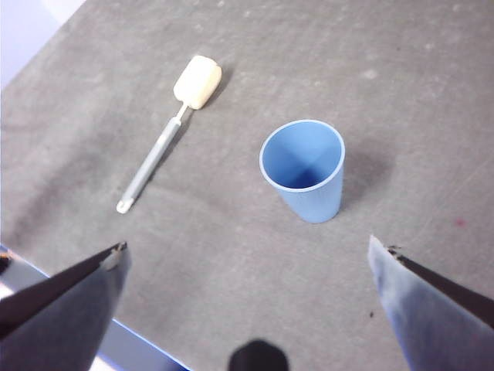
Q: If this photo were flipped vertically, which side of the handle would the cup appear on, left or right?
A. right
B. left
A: A. right
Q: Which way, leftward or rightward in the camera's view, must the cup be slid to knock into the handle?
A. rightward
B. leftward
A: B. leftward
